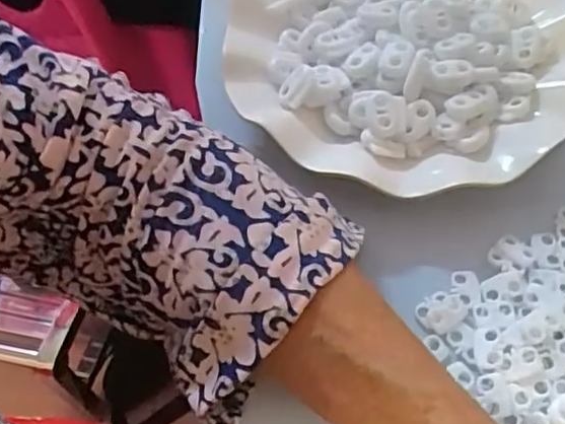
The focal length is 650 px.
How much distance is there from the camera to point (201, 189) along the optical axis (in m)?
0.25

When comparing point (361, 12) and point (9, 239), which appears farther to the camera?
point (361, 12)

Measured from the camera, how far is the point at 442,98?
0.31 meters

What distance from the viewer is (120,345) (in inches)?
39.85

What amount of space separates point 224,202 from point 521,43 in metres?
0.19

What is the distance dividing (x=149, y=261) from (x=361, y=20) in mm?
177

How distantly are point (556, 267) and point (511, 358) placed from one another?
5.3 centimetres

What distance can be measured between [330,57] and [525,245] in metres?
0.13

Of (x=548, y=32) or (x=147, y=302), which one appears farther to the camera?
(x=548, y=32)

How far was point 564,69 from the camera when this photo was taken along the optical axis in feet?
1.06

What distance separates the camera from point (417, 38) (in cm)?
32.9

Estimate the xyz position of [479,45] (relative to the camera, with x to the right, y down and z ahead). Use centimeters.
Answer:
(10.0, -8.5, 32.2)

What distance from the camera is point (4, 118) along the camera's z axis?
0.23 m

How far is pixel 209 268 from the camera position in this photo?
0.782 feet

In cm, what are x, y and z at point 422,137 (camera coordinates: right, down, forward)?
(6.7, -3.6, 30.6)

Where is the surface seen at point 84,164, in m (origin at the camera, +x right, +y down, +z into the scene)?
(-0.072, -0.017, 0.251)

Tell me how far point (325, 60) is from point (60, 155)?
5.55 inches

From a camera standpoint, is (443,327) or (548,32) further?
(548,32)

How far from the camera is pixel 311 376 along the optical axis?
0.23 meters

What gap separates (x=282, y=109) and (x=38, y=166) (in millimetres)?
122

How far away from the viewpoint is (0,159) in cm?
23.1

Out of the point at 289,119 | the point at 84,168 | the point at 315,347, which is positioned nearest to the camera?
the point at 315,347

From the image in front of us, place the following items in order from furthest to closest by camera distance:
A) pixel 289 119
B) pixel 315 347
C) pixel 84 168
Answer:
pixel 289 119
pixel 84 168
pixel 315 347
